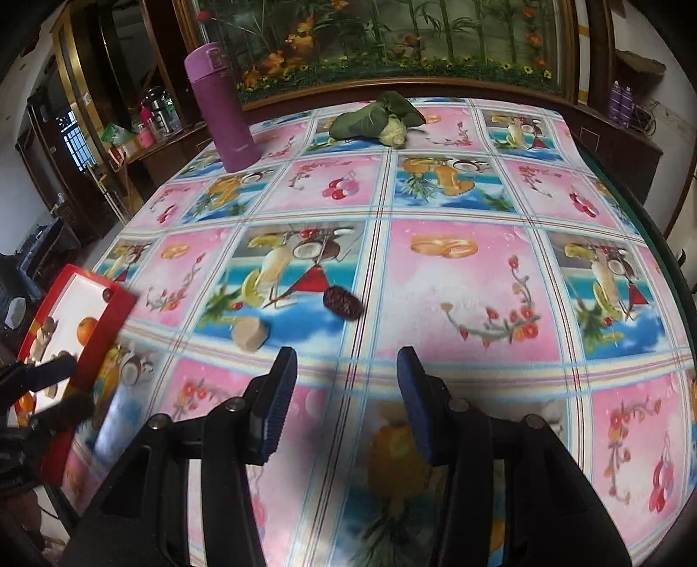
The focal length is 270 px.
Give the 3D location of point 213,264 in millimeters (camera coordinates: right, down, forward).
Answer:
(-127, -23, 236)

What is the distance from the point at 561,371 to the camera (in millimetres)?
118

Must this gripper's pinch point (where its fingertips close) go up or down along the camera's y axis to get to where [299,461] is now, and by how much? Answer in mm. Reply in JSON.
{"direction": "down", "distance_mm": 55}

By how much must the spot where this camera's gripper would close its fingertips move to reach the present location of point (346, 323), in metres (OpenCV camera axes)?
(0.000, -0.014, 0.041)

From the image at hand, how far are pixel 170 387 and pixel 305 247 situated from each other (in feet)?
0.518

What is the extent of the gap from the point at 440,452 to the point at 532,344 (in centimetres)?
11.5

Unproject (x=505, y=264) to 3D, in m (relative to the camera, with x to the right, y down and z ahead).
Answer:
(0.120, -0.018, 0.175)

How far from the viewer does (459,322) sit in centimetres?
15.5

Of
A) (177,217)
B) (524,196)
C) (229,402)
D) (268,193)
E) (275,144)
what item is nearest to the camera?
(229,402)

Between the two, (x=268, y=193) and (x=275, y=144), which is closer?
(x=268, y=193)

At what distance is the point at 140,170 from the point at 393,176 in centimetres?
211.3

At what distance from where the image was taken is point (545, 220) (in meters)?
0.197

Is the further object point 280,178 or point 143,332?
point 280,178

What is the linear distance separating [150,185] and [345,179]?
2118 mm

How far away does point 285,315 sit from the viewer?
18.2 centimetres

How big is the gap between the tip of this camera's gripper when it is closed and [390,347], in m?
0.036

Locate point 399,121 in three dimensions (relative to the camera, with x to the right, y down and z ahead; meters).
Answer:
(0.074, -0.226, 0.311)

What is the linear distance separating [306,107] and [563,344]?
50.26 inches

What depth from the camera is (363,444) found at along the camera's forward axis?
0.121 m

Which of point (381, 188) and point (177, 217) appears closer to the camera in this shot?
point (381, 188)

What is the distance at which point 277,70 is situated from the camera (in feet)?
3.003

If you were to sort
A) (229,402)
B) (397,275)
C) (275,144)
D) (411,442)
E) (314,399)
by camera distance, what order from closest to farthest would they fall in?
(229,402), (411,442), (314,399), (397,275), (275,144)

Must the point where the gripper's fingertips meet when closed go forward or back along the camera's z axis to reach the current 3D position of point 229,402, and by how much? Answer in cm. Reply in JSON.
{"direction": "back", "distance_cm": 5.2}

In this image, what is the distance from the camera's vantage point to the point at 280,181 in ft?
1.043

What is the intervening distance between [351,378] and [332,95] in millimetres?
1199

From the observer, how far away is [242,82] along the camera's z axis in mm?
1003

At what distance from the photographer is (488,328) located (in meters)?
0.148
